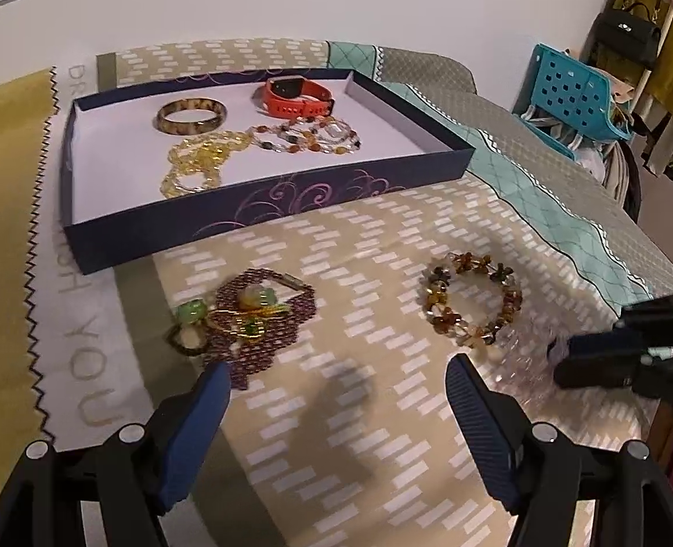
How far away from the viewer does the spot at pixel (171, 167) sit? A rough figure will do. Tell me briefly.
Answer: Looking through the camera, the spot at pixel (171, 167) is about 218 millimetres away.
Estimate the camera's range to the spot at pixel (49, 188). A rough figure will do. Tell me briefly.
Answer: From the viewpoint of this photo, the spot at pixel (49, 188) is 184 millimetres away.
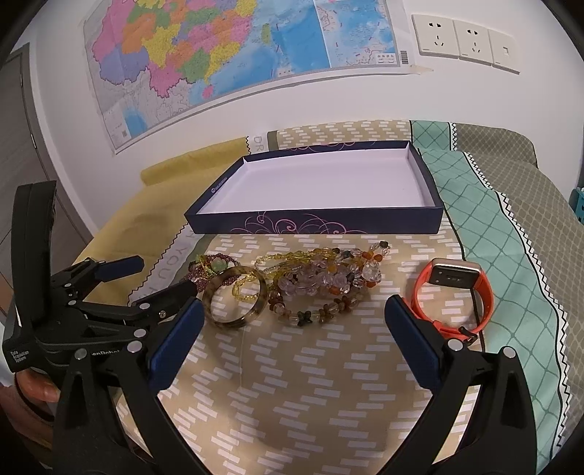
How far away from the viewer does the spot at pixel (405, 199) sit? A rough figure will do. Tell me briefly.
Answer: Looking through the camera, the spot at pixel (405, 199) is about 239 millimetres away.
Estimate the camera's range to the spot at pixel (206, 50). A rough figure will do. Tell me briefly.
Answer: From the viewpoint of this photo, the spot at pixel (206, 50) is 344 millimetres away.
